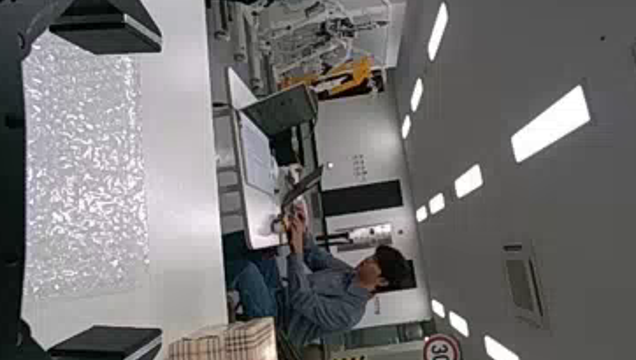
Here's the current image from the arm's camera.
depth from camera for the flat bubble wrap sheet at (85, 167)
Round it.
about 0.33 m
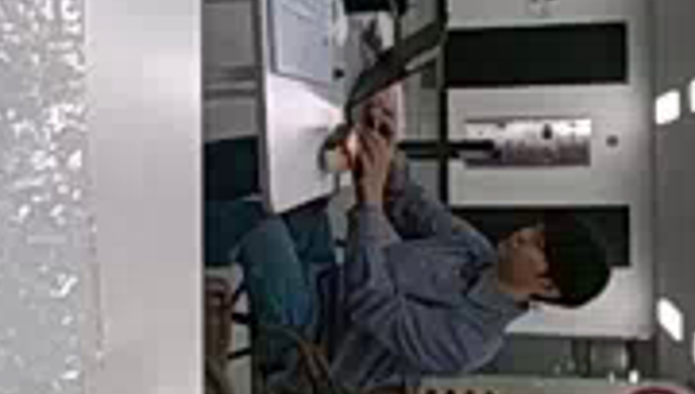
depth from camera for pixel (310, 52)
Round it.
about 1.41 m
